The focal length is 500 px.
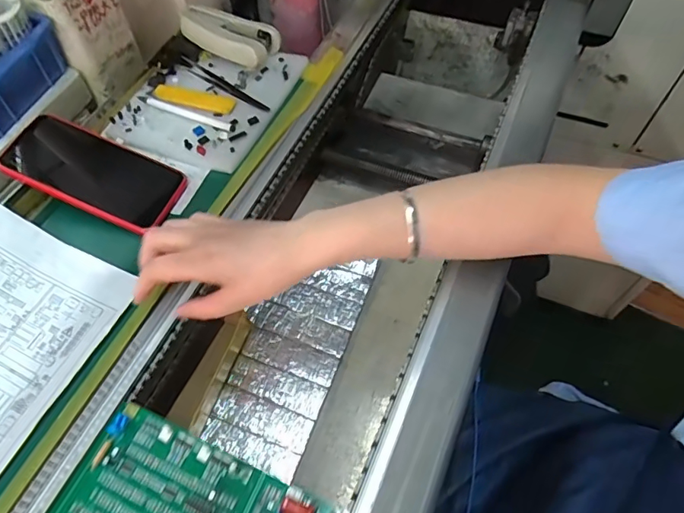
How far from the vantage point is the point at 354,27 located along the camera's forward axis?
62.2 cm

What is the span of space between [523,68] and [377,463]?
2.005ft

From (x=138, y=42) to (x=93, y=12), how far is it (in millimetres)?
72

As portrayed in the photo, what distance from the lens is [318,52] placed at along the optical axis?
23.50 inches

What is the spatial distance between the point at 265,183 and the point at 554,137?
21.74 inches

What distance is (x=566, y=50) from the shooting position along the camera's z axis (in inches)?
27.51

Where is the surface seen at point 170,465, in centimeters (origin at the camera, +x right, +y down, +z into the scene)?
(-12.3, 15.0, 34.8)

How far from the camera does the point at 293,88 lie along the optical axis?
54.4cm

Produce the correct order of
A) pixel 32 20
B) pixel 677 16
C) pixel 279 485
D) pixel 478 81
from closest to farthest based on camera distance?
pixel 279 485 → pixel 32 20 → pixel 677 16 → pixel 478 81

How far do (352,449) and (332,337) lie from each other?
4.30 inches

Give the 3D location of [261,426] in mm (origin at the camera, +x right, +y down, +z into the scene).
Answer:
(-76, 159, 457)

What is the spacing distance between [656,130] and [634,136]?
0.090 feet

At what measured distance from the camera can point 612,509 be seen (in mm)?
355

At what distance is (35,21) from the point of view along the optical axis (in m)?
0.470

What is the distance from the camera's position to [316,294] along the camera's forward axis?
1.758ft

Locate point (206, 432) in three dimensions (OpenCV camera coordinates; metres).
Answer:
(-0.127, 0.164, 0.453)

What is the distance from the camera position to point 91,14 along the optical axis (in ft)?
1.633

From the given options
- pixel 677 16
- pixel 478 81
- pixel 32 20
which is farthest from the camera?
pixel 478 81

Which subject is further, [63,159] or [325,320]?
[63,159]

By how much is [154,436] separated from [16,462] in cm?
9.5

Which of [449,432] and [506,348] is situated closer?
[449,432]

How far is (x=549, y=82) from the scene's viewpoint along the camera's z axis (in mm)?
751
